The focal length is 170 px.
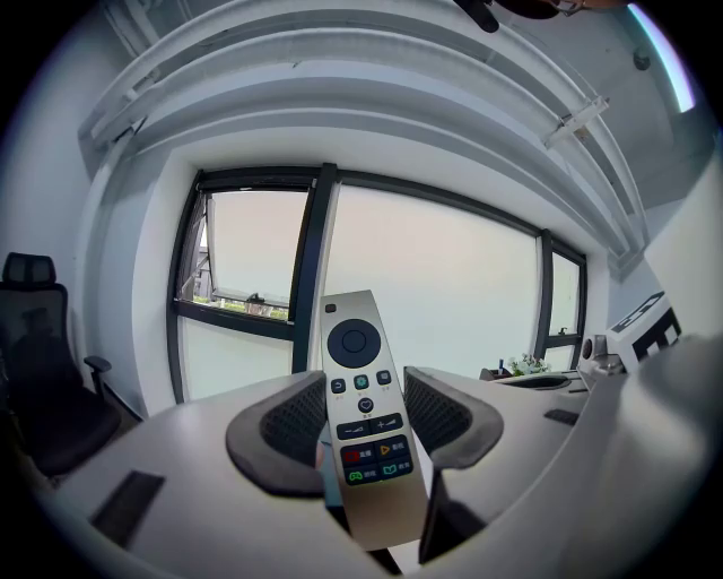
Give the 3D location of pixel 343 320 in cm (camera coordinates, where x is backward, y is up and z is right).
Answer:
(-10.8, -2.1, -1.2)

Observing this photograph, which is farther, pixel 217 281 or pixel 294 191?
pixel 217 281

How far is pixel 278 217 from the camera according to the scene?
0.934 meters

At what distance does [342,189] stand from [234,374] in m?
1.251

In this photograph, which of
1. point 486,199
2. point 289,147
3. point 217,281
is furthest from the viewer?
point 217,281

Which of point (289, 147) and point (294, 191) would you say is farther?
point (294, 191)

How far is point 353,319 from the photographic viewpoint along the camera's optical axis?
108mm

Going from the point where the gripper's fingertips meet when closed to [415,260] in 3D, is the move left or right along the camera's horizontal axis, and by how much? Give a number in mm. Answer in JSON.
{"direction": "right", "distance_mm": 278}

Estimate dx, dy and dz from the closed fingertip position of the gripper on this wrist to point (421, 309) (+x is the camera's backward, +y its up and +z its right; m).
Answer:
(-0.784, -0.061, 0.314)

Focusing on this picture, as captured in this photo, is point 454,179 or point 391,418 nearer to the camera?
point 391,418

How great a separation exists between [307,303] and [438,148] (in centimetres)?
90.6

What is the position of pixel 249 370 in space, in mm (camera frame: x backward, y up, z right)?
(-811, -467, -644)

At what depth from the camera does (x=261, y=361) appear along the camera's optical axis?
817 mm

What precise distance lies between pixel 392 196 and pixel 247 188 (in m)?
0.837

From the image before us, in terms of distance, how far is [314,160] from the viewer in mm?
768

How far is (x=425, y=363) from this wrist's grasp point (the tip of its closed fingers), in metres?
0.926

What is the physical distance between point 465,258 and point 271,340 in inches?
47.13

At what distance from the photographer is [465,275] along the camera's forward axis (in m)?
0.921

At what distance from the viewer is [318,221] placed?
0.780 m

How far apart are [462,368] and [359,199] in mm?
1169

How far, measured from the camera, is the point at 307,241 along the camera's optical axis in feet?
2.527

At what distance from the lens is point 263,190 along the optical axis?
0.806 m

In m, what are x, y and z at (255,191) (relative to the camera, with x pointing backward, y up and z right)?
(-0.807, 0.553, -0.610)

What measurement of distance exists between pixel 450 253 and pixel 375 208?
0.498m

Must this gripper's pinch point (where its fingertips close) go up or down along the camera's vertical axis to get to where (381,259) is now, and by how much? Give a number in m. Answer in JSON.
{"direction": "up", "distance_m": 0.205}

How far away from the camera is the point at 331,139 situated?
0.611 m

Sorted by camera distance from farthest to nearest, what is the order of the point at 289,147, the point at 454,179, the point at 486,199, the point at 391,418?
the point at 486,199, the point at 454,179, the point at 289,147, the point at 391,418
